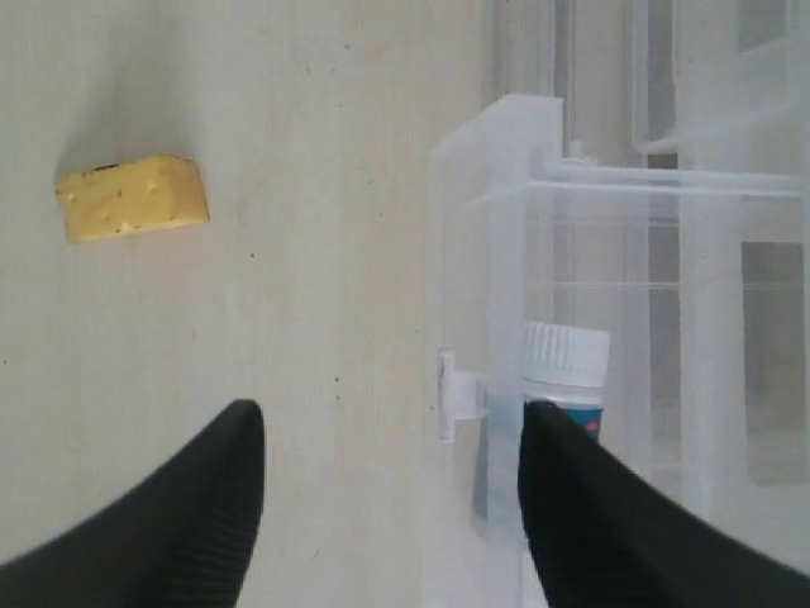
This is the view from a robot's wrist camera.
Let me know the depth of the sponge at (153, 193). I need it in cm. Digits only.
30.5
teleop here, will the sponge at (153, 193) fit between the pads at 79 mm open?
Yes.
